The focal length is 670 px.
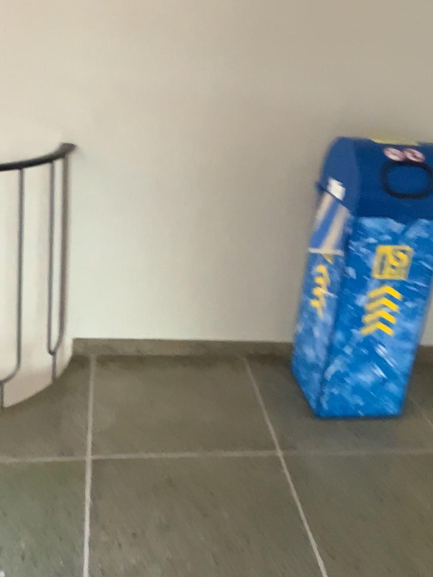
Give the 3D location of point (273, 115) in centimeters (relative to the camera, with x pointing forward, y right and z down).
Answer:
(263, 23, -69)

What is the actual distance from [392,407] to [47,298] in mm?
1479

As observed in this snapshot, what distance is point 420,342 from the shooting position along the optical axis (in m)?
3.20

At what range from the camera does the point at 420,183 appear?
2.32 metres

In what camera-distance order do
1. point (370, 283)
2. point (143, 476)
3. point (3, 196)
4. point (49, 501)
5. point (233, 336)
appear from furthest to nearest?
1. point (233, 336)
2. point (3, 196)
3. point (370, 283)
4. point (143, 476)
5. point (49, 501)

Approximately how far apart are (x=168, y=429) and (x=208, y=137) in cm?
114

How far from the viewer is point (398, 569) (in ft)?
6.52

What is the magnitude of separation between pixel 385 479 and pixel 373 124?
4.55ft

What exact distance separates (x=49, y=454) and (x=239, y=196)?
1.24 meters

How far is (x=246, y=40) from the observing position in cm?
249

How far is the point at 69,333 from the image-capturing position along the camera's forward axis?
287cm

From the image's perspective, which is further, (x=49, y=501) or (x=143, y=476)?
(x=143, y=476)

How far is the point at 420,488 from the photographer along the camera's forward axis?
7.63 ft

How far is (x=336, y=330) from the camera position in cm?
250

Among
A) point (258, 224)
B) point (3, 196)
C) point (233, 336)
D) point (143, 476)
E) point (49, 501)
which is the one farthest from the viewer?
point (233, 336)

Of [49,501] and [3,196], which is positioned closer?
[49,501]

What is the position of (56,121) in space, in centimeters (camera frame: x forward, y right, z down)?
(252, -61, -63)

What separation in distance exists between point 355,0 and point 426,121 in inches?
23.0

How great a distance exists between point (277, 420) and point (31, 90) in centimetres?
156

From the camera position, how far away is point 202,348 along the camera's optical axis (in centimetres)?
300

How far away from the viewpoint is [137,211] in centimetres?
272

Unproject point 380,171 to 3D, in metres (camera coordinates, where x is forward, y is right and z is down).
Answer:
(2.32, 0.57, -0.41)

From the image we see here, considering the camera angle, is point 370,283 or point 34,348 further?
point 34,348
